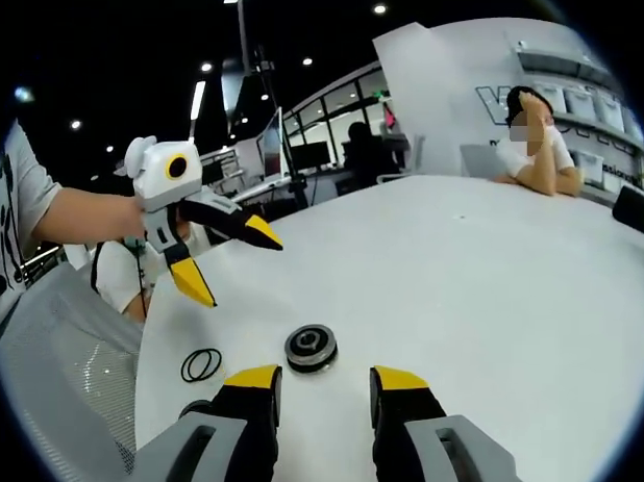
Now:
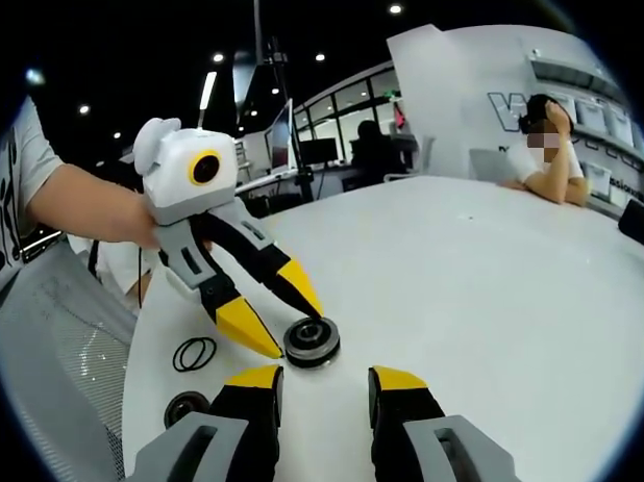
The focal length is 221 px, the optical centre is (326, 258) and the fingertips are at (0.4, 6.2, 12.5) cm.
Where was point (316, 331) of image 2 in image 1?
[314, 338]
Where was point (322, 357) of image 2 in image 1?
[320, 362]
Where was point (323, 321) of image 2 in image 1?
[320, 328]
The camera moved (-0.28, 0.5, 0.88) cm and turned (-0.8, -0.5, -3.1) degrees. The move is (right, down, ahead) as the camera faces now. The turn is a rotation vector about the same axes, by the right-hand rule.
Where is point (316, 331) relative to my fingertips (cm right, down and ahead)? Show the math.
Match in image 1: (314, 338)
Lens distortion: small
Without the rotation = (314, 338) rotated by (0.8, 0.5, 3.1) degrees = (312, 334)
Disparity in x = 312 - 316 = -4 px, too small to triangulate
Depth by eye ~ 15.8 cm
Right of the camera ~ -0.7 cm
Down from the camera ~ 5.5 cm
Offset = (right, down, depth) - fingertips = (-0.7, 5.5, 15.8) - (0.4, 6.2, 12.5) = (-1.1, -0.7, 3.3) cm
Between the fingers? no
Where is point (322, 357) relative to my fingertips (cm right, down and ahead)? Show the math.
Match in image 1: (320, 362)
Lens distortion: small
Without the rotation = (320, 362) rotated by (0.8, 0.5, 3.1) degrees = (316, 358)
Disparity in x = 316 - 322 = -6 px, too small to triangulate
Depth by eye ~ 14.2 cm
Right of the camera ~ -0.3 cm
Down from the camera ~ 6.8 cm
Offset = (right, down, depth) - fingertips = (-0.3, 6.8, 14.2) - (0.4, 6.2, 12.5) = (-0.7, 0.6, 1.7) cm
Between the fingers? no
